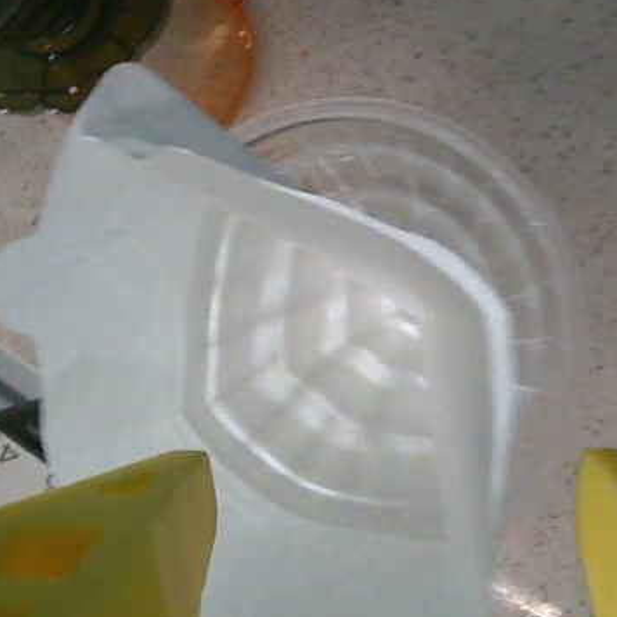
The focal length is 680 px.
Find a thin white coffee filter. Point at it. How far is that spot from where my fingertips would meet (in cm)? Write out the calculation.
Where the fingertips would meet: at (393, 484), depth ≈ 9.3 cm
Thin white coffee filter: at (217, 311), depth ≈ 15.7 cm
Forward = object depth - fingertip depth = 15.7 - 9.3 = 6.4 cm
Right of the fingertips ≈ -4.0 cm
Down from the fingertips ≈ -1.6 cm
Total distance = sqrt(forward^2 + right^2 + down^2) = sqrt(6.4^2 + (-4.0)^2 + (-1.6)^2) = 7.7 cm
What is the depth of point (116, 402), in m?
0.140
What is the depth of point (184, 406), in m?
0.151
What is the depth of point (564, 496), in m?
0.301
